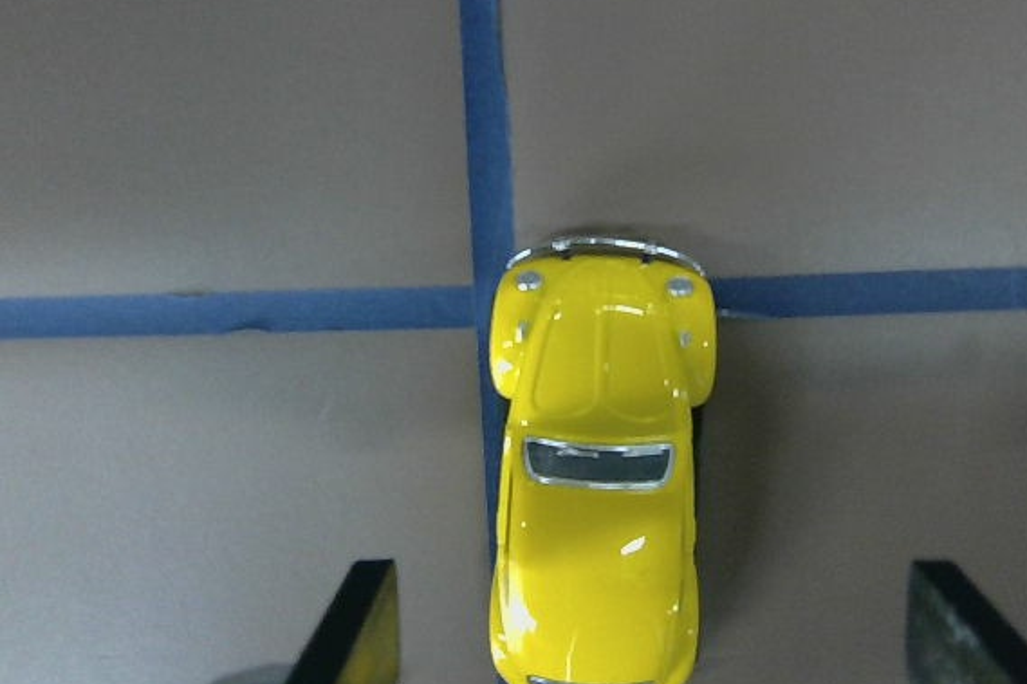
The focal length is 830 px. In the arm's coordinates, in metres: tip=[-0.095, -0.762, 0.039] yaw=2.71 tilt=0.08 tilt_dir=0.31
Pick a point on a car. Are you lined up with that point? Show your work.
Car: at (594, 531)
Going straight down, the gripper lands at: (647, 578)
Error right in the picture ~ -0.010 m
Error up in the picture ~ 0.010 m
Picture right, in the arm's axes = (cos(yaw), sin(yaw)) = (cos(2.71), sin(2.71)) = (-0.908, 0.418)
Picture up, in the arm's axes = (-sin(yaw), cos(yaw)) = (-0.418, -0.908)
Move = error right * picture right + error up * picture up = -0.010 * (-0.908, 0.418) + 0.010 * (-0.418, -0.908) = (0.005, -0.013) m
Target = tip + move = (-0.095, -0.762) + (0.005, -0.013) = (-0.090, -0.775) m
Distance to move = sqrt(0.005**2 + (-0.013)**2) = 0.014 m
Lined up (within 0.02 m)? 0.014 < 0.02, so yes
